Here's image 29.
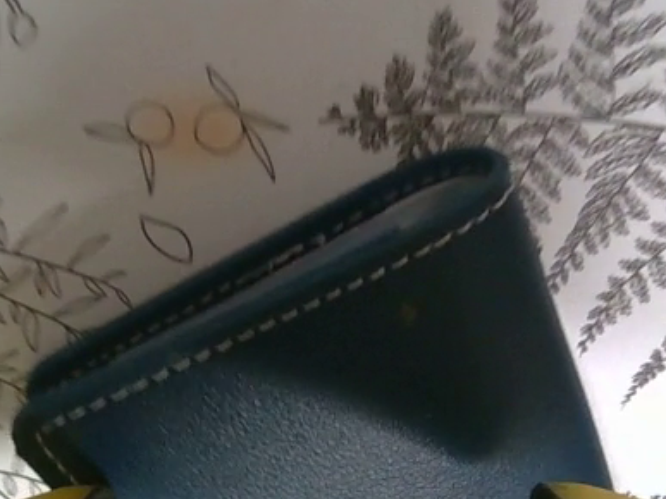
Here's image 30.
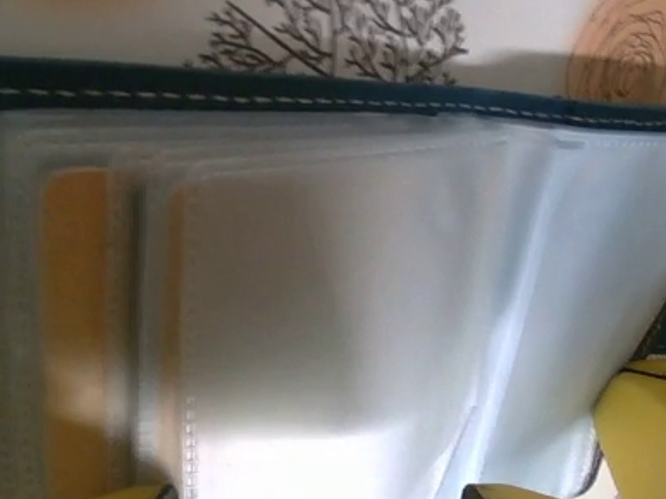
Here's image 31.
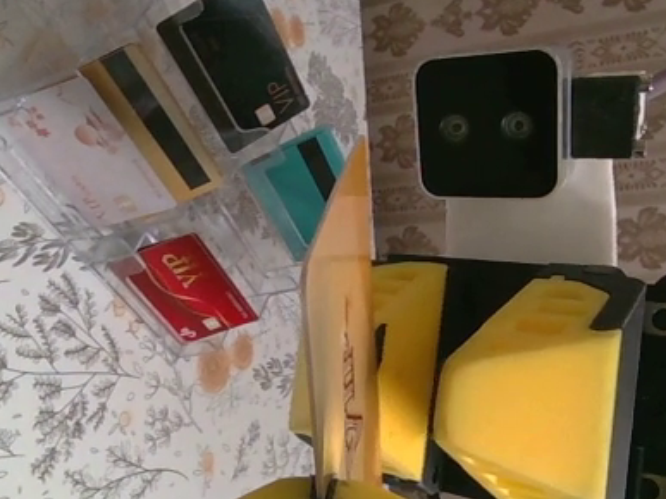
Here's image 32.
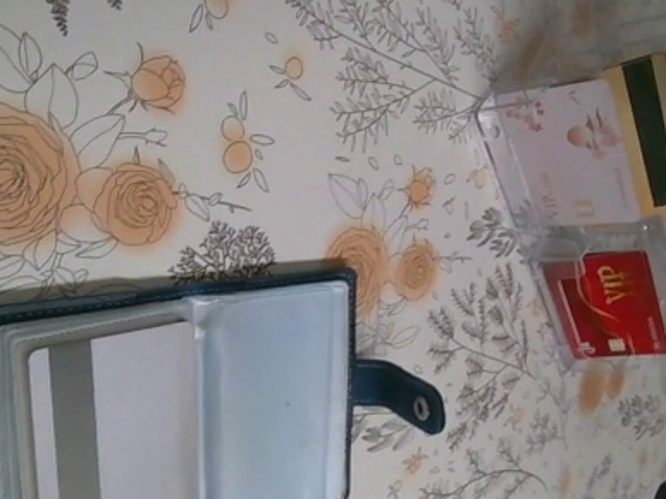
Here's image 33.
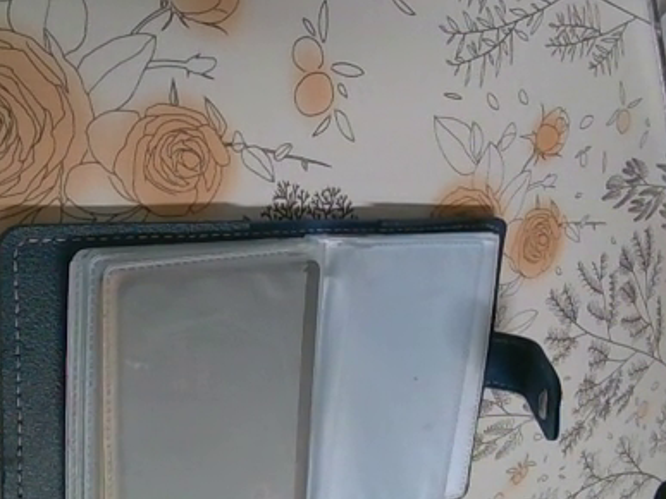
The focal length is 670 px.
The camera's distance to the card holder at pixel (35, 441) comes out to one hundred forty-two millimetres.
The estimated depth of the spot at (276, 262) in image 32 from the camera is two hundred fifty-seven millimetres.
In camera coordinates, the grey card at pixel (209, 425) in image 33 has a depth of one hundred sixty-two millimetres.
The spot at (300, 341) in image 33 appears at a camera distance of one hundred seventy-six millimetres.
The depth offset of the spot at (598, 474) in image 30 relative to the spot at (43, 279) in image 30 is one hundred six millimetres.
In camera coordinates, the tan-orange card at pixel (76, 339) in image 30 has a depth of eighty-two millimetres.
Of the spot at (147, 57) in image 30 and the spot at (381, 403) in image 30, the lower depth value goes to the spot at (147, 57) in image 30.
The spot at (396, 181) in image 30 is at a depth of ninety-nine millimetres.
